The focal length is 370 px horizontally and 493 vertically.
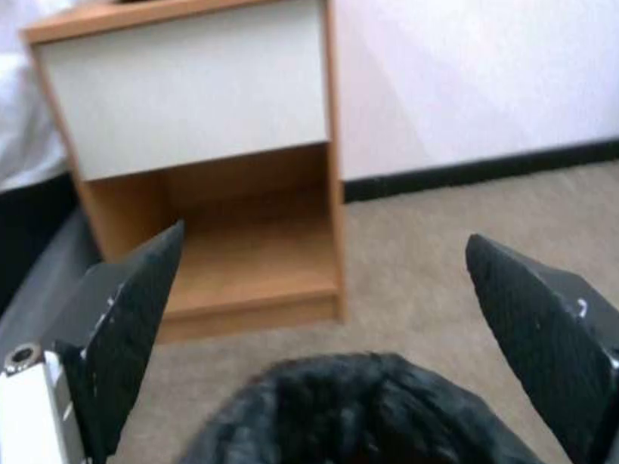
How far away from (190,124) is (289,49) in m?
0.156

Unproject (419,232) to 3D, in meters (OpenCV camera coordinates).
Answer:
(0.253, 0.001, 0.858)

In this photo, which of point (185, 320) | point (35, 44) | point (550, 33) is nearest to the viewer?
point (35, 44)

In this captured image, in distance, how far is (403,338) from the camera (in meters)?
0.658

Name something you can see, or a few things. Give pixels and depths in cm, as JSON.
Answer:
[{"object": "black bag liner", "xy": [357, 420], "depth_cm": 28.2}]

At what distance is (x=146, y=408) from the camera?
23.90 inches

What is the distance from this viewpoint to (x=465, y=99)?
2.874ft

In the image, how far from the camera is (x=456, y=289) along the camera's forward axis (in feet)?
2.388

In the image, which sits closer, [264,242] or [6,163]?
[6,163]

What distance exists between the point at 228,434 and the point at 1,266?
443 millimetres

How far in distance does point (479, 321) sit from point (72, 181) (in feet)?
2.533

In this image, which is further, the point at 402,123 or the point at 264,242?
the point at 402,123

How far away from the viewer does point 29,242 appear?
553mm

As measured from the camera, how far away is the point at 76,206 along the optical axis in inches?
26.89

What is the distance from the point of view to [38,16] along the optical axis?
0.596m

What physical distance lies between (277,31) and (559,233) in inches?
27.45

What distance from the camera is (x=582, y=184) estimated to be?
91.6cm

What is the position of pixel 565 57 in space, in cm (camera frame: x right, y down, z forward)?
(56.9, -29.1, 84.3)
